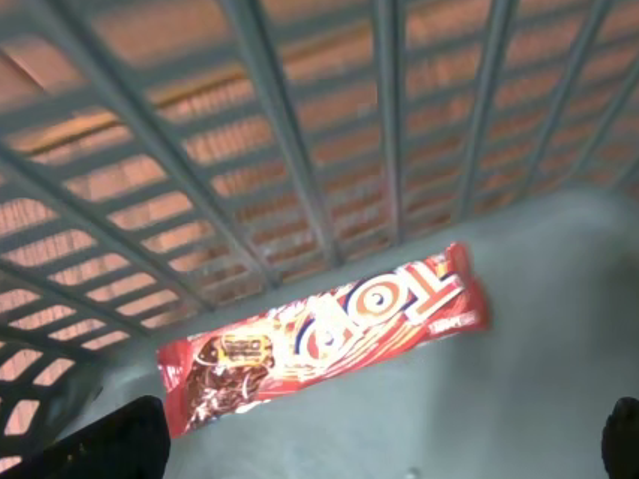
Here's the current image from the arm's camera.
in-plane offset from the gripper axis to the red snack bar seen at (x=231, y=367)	7.6 centimetres left / 8.8 centimetres down
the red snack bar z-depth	24.6 centimetres
